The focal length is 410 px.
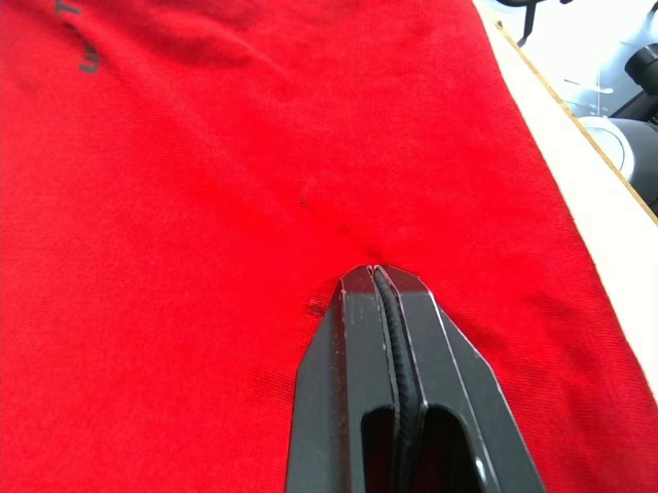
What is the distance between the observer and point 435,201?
108mm

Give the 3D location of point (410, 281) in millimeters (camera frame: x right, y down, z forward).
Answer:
(16, 7, 80)

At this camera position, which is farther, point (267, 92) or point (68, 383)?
point (267, 92)

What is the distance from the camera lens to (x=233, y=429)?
0.278 ft

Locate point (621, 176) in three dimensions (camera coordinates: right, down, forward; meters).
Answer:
(0.080, -0.019, 0.109)

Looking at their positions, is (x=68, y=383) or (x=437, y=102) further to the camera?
(x=437, y=102)

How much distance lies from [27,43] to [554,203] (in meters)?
0.171

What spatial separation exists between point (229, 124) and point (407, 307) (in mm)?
81

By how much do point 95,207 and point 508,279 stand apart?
107 mm

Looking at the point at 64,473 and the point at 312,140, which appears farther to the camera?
the point at 312,140

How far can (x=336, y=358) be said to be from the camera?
6.4cm

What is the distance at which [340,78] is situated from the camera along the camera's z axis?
134mm

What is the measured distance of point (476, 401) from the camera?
2.29 inches

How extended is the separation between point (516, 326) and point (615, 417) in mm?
24

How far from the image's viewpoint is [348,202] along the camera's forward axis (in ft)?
0.355

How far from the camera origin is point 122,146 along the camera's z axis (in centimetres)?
11.7

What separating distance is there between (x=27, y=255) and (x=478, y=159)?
0.397 feet

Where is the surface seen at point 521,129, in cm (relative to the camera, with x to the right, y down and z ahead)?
(5.9, -3.6, 12.2)

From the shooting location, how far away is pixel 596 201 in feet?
0.355

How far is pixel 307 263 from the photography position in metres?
0.100

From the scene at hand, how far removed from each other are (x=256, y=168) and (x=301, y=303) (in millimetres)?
42
